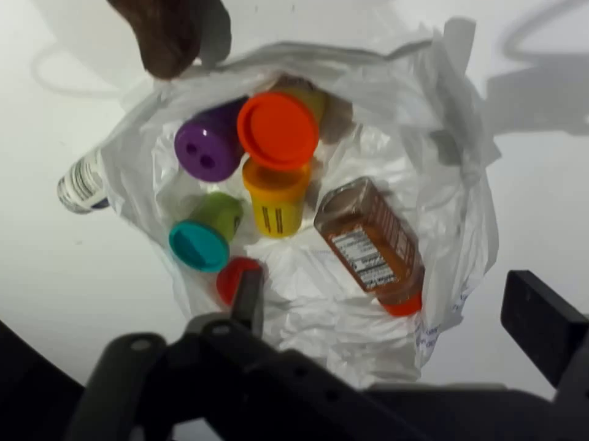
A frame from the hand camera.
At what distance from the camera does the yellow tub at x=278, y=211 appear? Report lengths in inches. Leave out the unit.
13.2
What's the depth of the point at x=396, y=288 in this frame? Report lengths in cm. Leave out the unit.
34.2
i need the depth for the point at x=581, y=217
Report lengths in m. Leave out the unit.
0.310
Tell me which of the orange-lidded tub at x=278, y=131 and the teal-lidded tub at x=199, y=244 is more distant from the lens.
teal-lidded tub
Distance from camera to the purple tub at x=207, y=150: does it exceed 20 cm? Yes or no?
Yes.
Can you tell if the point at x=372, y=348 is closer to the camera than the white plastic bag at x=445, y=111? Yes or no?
No.
